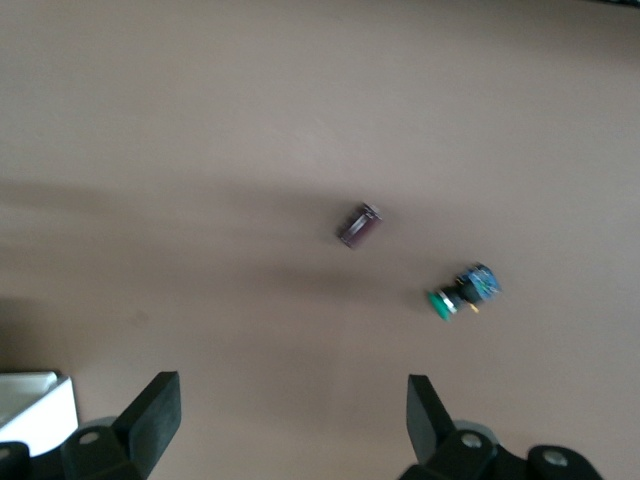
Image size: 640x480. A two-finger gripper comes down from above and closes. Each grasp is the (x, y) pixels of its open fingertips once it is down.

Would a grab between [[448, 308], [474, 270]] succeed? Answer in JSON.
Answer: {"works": false, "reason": "too_narrow"}

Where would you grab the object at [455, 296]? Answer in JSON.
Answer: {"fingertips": [[450, 272], [472, 307]]}

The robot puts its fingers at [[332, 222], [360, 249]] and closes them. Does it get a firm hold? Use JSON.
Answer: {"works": true}

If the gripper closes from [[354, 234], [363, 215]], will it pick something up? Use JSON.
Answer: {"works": false, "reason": "too_narrow"}

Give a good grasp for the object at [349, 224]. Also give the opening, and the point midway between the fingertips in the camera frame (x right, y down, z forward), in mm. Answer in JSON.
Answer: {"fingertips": [[342, 210], [374, 239]], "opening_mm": 53, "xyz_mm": [43, -20, 471]}

